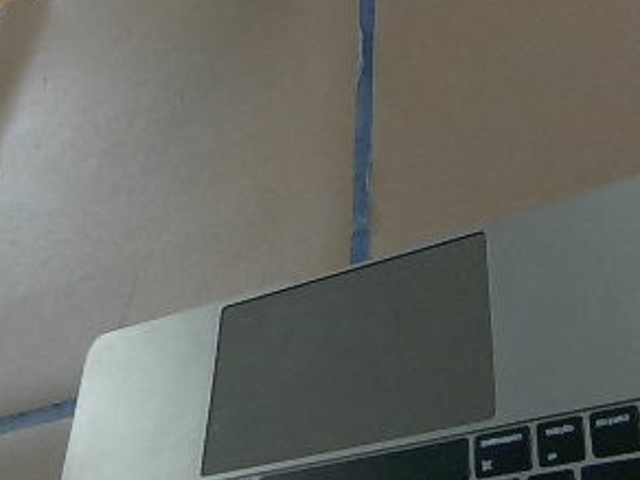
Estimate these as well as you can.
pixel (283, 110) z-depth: 0.561 m
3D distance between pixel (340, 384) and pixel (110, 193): 0.246 m
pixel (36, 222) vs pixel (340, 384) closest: Pixel (340, 384)
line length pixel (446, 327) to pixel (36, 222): 0.328 m
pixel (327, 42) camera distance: 0.573 m
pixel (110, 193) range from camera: 0.610 m
